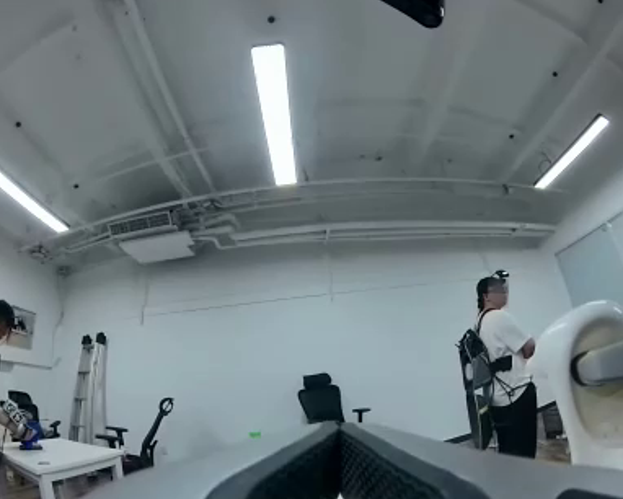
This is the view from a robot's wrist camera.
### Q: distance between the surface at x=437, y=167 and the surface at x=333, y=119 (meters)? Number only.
1.78

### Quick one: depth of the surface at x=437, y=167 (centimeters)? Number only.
346

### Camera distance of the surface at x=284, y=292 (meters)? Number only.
3.11

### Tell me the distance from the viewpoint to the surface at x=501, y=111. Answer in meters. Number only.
2.56

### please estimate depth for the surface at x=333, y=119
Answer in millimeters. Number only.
2770

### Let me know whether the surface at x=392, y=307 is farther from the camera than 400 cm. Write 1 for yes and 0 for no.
0

